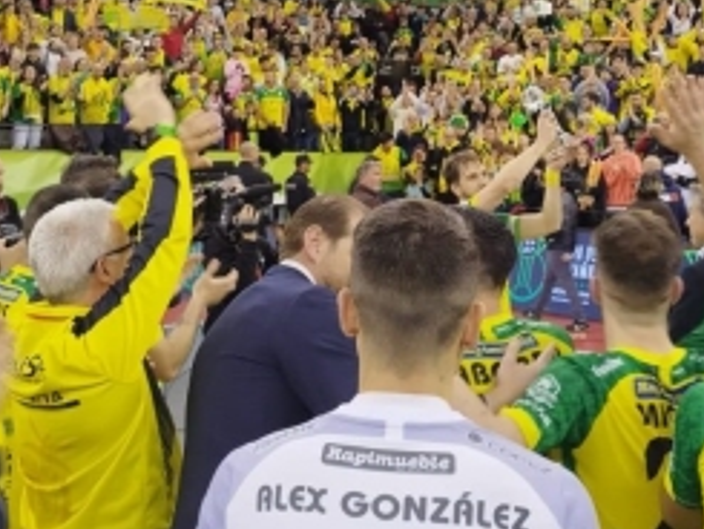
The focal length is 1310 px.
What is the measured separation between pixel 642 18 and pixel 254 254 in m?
16.6

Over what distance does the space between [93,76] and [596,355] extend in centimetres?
1800

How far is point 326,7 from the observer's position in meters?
29.0

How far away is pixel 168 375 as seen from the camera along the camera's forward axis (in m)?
4.18

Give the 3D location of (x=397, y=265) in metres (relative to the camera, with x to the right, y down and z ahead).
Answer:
(0.07, 0.00, 2.11)

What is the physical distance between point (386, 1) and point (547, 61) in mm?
6942

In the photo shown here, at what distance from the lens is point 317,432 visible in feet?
6.54

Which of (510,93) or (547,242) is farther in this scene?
(510,93)

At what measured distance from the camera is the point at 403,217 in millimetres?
2205

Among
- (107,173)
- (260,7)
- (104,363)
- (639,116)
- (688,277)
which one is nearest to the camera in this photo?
(104,363)

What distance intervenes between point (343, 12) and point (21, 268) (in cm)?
2339

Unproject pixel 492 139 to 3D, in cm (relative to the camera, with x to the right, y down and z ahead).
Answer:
(222, -198, 2058)

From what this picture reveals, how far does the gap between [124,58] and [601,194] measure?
8525 mm

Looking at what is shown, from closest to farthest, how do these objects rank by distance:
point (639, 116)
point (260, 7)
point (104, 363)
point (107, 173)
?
point (104, 363), point (107, 173), point (639, 116), point (260, 7)

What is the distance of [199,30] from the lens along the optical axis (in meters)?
23.8

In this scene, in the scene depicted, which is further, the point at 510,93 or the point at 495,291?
the point at 510,93

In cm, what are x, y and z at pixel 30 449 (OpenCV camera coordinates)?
(-94, 54, 384)

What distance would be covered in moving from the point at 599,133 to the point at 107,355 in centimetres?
1631

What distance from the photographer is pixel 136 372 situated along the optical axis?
367 centimetres

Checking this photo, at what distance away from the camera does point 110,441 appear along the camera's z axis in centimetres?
372

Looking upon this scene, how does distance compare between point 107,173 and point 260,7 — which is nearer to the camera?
point 107,173

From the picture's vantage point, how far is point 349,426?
6.53 feet

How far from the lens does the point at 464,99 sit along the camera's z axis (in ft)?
76.1
